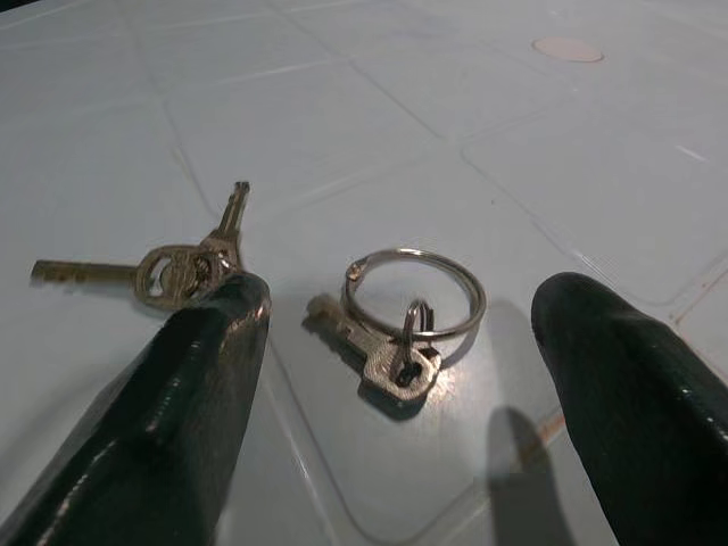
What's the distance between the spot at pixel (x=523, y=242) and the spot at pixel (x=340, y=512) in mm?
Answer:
Approx. 102 millimeters
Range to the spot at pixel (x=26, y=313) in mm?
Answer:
Approx. 118 millimeters
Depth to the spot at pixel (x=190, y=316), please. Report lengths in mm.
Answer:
Approx. 75 millimeters
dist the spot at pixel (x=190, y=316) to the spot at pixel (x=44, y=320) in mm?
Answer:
Approx. 67 millimeters
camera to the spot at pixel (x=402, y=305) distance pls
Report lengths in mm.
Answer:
Approx. 129 millimeters
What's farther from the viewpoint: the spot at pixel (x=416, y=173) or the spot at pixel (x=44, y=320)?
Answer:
The spot at pixel (x=416, y=173)
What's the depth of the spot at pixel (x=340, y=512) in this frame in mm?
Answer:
Approx. 90 millimeters
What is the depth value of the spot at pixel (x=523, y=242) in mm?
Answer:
Approx. 152 millimeters
